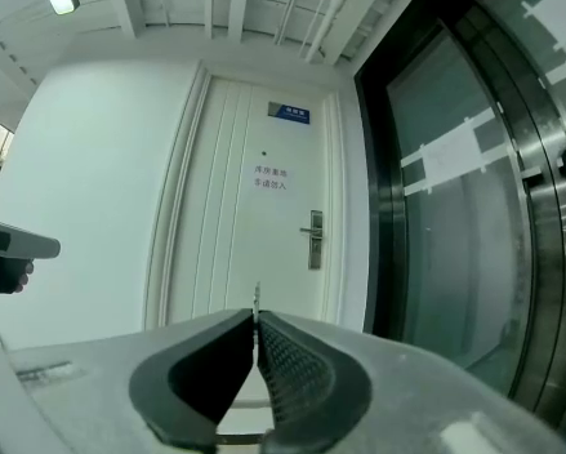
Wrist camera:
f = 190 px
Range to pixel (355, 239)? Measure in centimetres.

112.6

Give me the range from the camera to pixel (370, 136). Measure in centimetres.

118.0

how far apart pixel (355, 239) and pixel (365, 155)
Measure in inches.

22.5

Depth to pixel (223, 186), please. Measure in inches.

38.9

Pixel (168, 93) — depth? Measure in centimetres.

89.4

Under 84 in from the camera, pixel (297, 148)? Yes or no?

yes

